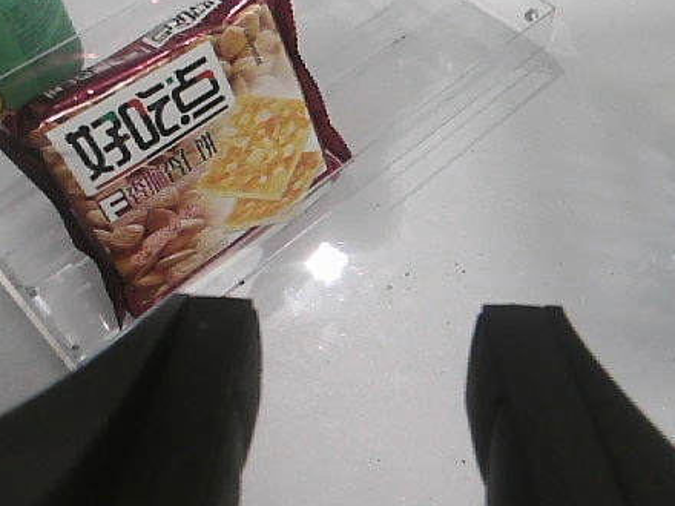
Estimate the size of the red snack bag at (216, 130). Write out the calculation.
True size: about 13.7 cm
Edges: (65, 220), (309, 75)
Apparent size = sqrt((309 - 65)^2 + (220 - 75)^2) = 284 px
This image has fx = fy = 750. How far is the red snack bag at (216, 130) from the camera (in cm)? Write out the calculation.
Depth = focal length * true size / apparent size = 750 * 13.7 / 284 = 36.2 cm
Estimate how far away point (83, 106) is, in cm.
31.2
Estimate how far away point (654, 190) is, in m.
0.43
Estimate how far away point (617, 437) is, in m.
0.08
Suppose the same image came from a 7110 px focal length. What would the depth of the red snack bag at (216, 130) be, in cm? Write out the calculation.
Depth = focal length * true size / apparent size = 7110 * 13.7 / 284 = 343.0 cm
